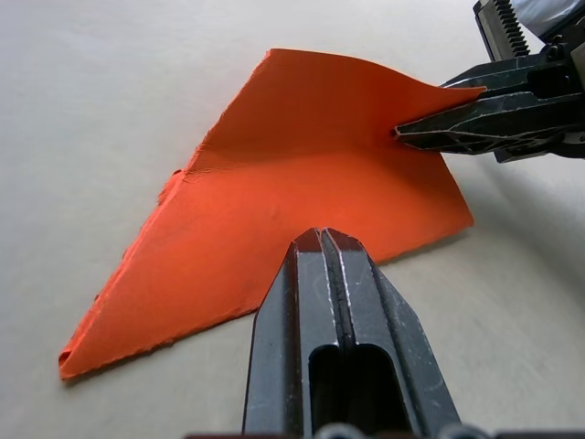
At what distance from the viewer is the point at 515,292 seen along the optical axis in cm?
13.5

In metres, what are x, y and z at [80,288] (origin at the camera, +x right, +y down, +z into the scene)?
(-0.047, 0.016, 0.079)

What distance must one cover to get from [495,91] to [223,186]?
11.3cm

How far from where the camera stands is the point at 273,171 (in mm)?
115

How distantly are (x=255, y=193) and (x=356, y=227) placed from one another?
3.5 cm

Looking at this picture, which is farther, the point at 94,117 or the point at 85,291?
the point at 94,117

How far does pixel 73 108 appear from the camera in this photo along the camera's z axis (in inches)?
4.16

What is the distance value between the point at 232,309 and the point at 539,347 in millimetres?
107

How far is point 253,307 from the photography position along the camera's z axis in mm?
88

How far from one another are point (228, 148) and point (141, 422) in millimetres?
76

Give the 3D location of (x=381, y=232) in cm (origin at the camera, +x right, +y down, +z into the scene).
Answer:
(2.9, 0.5, 12.0)

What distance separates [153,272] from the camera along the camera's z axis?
0.088m

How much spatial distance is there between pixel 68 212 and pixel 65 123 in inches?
1.20

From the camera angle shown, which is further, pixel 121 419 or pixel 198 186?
pixel 198 186

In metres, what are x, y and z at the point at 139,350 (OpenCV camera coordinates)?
(-0.033, 0.029, 0.077)

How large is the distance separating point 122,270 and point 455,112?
124mm

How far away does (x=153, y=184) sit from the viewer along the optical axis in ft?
0.324

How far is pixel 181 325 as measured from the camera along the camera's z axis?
0.084m

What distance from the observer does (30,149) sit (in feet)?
0.307

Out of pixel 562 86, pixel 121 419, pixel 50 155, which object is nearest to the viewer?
pixel 121 419

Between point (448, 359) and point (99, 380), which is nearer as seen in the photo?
point (99, 380)

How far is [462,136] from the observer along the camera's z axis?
5.33 inches

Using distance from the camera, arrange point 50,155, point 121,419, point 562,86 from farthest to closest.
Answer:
point 562,86, point 50,155, point 121,419
